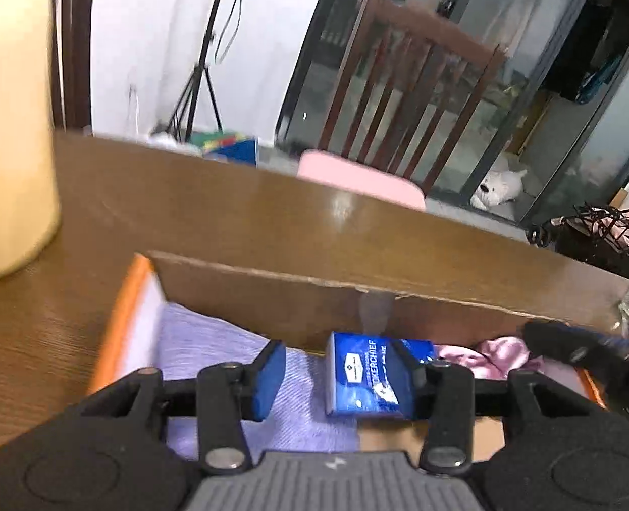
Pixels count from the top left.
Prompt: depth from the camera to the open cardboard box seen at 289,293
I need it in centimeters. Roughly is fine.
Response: 22 cm

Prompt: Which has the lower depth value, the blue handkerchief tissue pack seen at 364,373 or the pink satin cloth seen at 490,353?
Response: The blue handkerchief tissue pack

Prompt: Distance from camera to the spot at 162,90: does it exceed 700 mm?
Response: Yes

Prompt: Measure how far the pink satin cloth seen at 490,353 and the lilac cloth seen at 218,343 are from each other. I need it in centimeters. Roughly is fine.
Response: 20 cm

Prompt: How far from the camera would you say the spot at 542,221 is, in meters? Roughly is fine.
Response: 2.20 m

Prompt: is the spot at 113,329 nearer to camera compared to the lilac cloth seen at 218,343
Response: Yes

